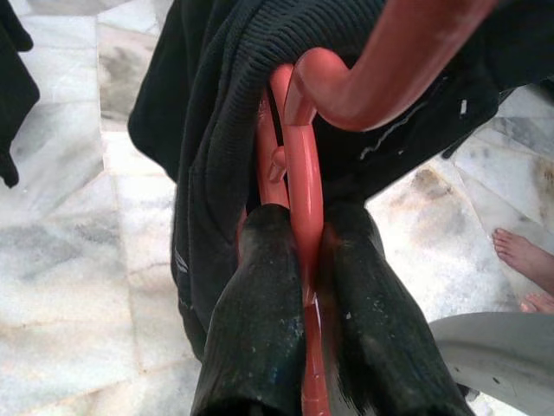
> Depth to the hook at (381,61), please. Roughly is fine. Tell me briefly.
0.07 m.
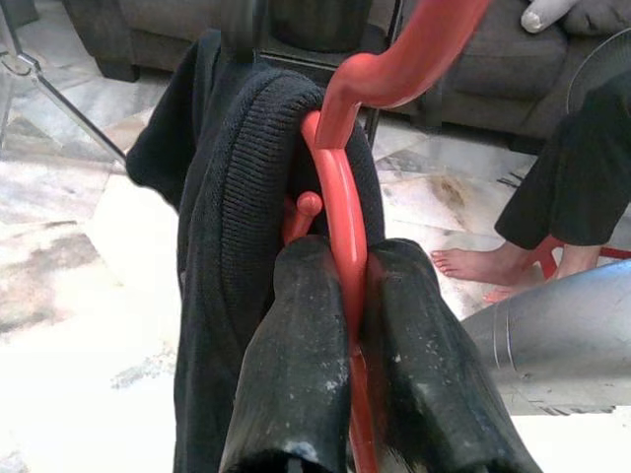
> Depth to the red stem at (340,222), please. Roughly is fine. Tell me briefly.
0.08 m.
